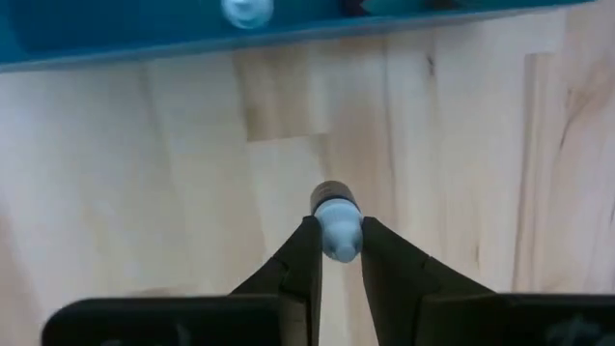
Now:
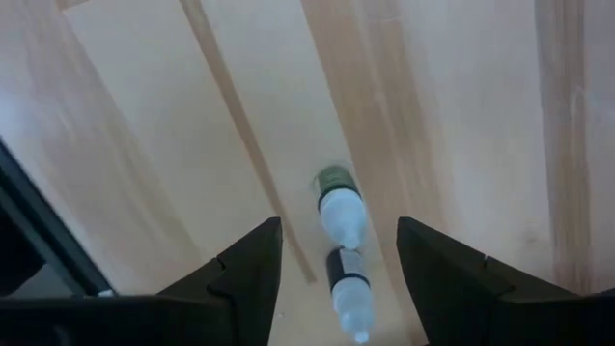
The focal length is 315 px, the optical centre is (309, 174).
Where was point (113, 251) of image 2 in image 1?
out of view
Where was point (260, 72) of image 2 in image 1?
out of view
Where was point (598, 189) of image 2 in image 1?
out of view
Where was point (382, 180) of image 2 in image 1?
out of view
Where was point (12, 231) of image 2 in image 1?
out of view
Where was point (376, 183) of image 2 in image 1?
out of view
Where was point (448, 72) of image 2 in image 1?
out of view
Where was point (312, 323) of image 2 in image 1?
out of view
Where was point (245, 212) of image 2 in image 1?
out of view
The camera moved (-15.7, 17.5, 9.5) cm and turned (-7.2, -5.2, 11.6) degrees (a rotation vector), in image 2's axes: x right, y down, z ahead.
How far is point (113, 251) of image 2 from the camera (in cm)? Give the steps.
Same point in image 1: out of view, so can't triangulate
Estimated depth ≈ 16.3 cm
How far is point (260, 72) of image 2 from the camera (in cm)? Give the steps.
Same point in image 1: out of view, so can't triangulate
Estimated depth ≈ 13.3 cm
